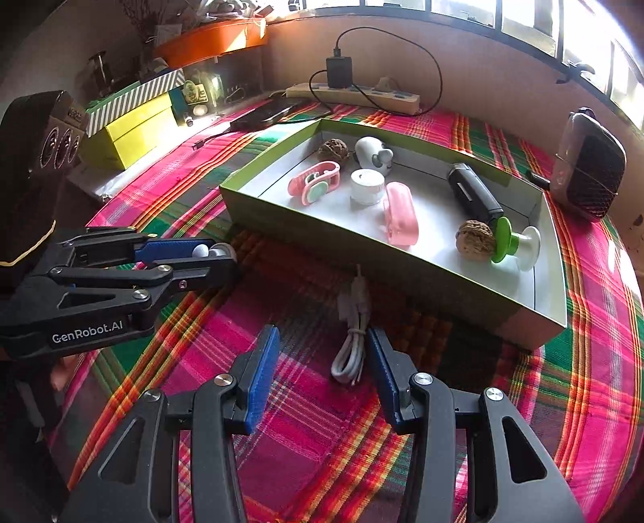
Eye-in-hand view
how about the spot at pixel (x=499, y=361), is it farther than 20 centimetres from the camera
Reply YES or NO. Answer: NO
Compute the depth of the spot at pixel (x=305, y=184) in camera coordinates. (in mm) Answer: 195 millimetres
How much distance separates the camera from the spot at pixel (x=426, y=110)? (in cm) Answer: 35.9 centimetres
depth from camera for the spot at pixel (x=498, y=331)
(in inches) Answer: 4.5 inches
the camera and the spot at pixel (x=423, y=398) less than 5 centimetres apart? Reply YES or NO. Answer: NO
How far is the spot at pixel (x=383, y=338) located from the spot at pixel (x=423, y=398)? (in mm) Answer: 37 millimetres
